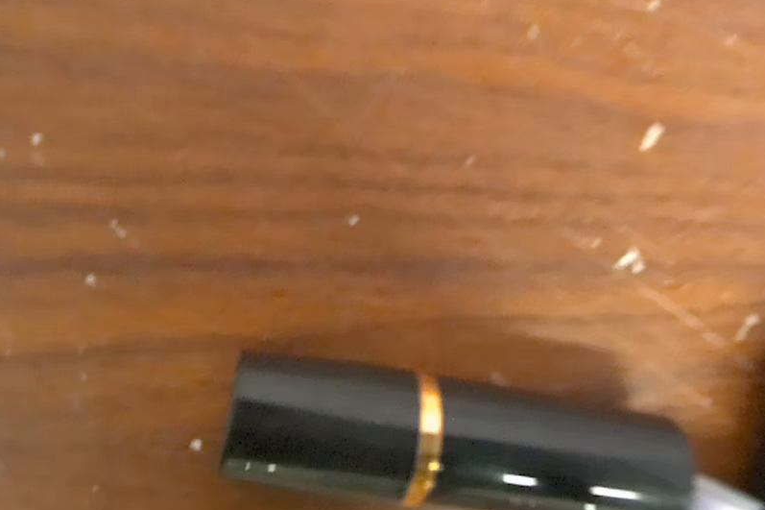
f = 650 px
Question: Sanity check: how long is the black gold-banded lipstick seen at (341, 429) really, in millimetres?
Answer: 80

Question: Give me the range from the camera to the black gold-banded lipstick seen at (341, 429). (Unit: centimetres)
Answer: 10.3

